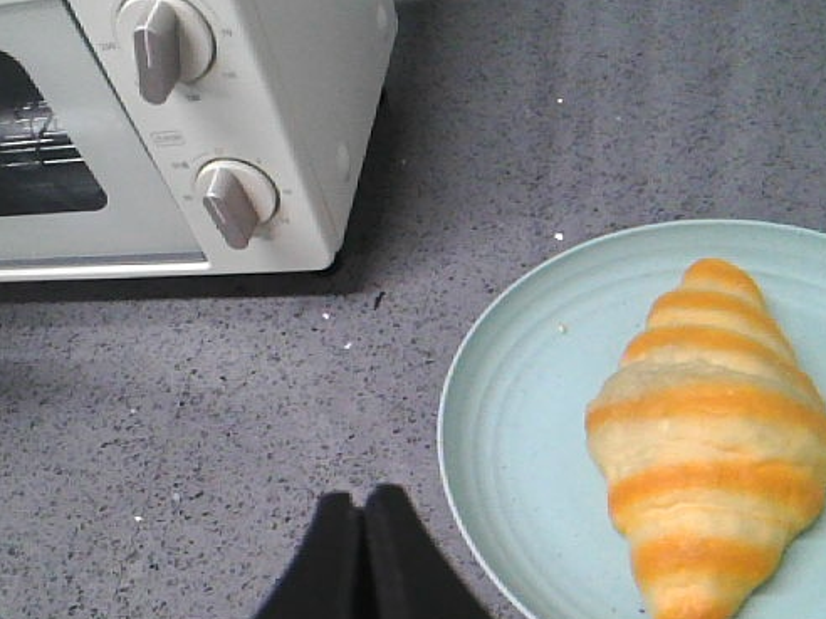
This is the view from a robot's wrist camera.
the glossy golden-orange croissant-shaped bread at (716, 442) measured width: 7.8 centimetres
